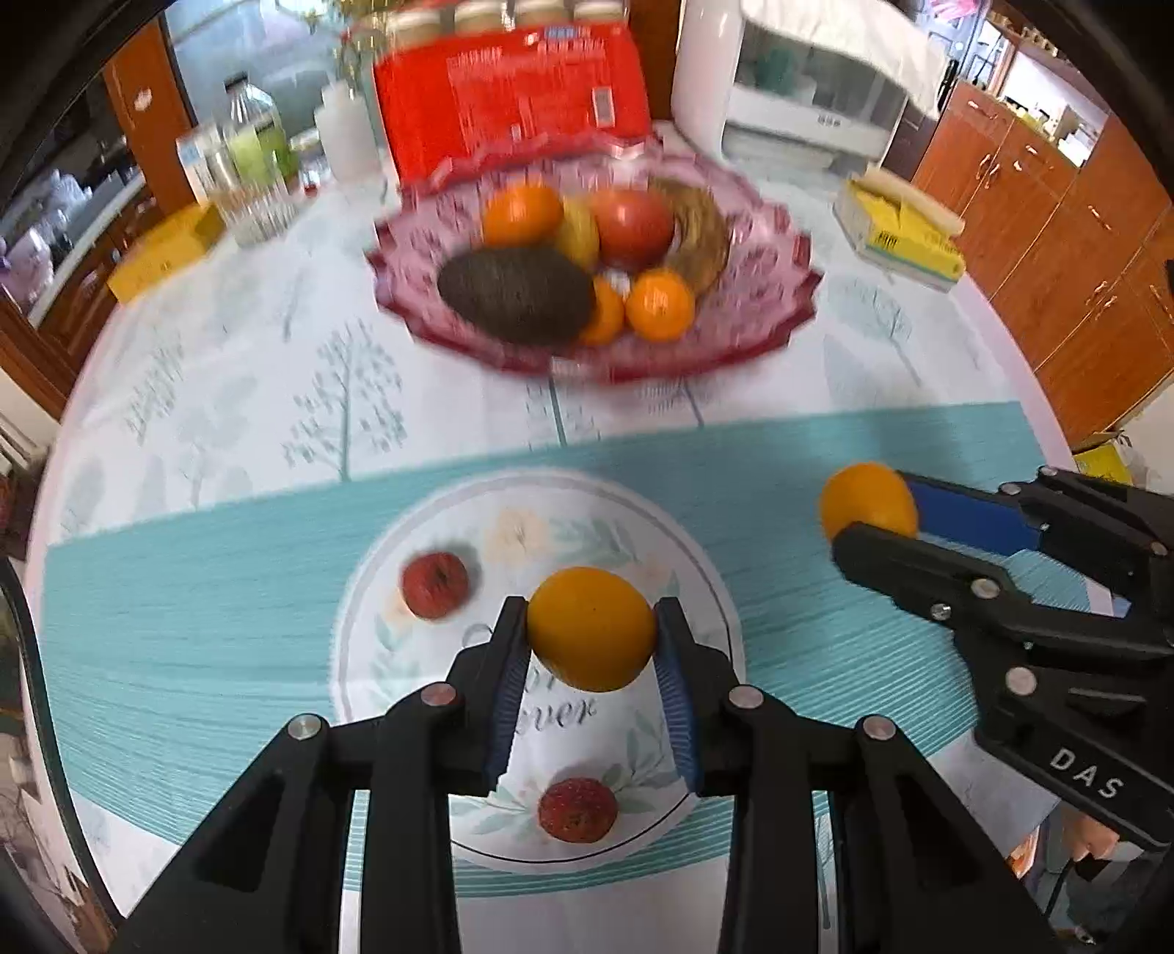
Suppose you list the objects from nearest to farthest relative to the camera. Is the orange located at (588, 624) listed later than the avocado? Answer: no
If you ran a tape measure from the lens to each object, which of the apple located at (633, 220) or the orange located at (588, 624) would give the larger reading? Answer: the apple
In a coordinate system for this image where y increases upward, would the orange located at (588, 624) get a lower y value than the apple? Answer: yes
